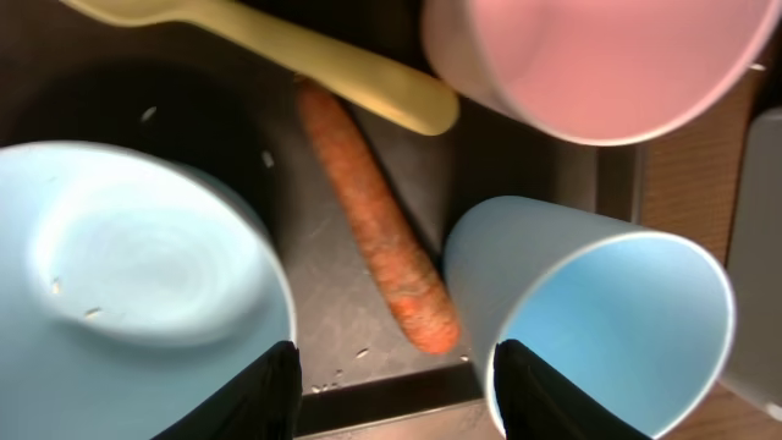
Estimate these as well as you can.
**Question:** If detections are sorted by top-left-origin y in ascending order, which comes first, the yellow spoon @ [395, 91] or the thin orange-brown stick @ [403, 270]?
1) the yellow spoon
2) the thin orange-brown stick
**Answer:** 1

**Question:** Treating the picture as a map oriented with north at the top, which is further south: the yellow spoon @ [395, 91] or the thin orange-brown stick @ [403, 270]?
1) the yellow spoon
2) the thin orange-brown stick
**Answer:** 2

